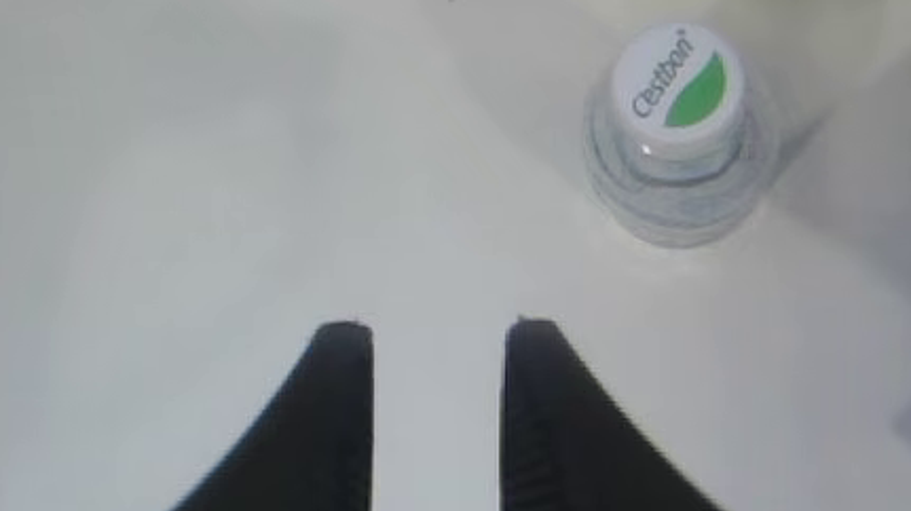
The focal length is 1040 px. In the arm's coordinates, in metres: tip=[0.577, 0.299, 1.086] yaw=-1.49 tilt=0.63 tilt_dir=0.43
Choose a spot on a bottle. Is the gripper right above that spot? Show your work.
Bottle: at (679, 127)
Going straight down, the gripper lands at: (610, 367)
Gap right in the picture ~ 0.029 m
Gap up in the picture ~ 0.060 m
Picture right, in the arm's axes = (cos(yaw), sin(yaw)) = (cos(-1.49), sin(-1.49)) = (0.081, -0.997)
Picture up, in the arm's axes = (-sin(yaw), cos(yaw)) = (0.997, 0.081)
Move = gap right * picture right + gap up * picture up = 0.029 * (0.081, -0.997) + 0.060 * (0.997, 0.081) = (0.062, -0.024) m
Goal = tip + move = (0.577, 0.299) + (0.062, -0.024) = (0.639, 0.275) m
Length of the move = sqrt(0.062**2 + (-0.024)**2) = 0.066 m
Lined up (within 0.02 m)? 0.066 >= 0.02, so no
